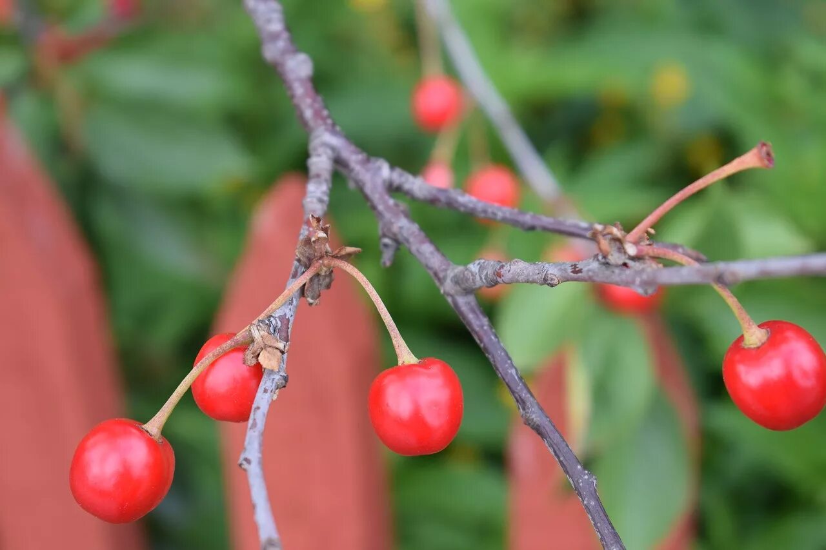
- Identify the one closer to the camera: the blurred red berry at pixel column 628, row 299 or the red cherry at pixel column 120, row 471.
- The red cherry.
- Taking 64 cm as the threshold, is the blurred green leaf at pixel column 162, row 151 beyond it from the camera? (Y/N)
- N.
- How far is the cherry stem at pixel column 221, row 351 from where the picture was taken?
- 9.9 cm.
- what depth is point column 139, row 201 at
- 27.9 cm.
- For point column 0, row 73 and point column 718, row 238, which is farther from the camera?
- Point column 0, row 73.
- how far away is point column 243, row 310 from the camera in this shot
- 18.5 cm.
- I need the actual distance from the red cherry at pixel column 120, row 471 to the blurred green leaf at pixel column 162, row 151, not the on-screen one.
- 16.7 cm.
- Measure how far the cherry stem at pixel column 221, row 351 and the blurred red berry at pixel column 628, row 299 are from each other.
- 11.8 cm.
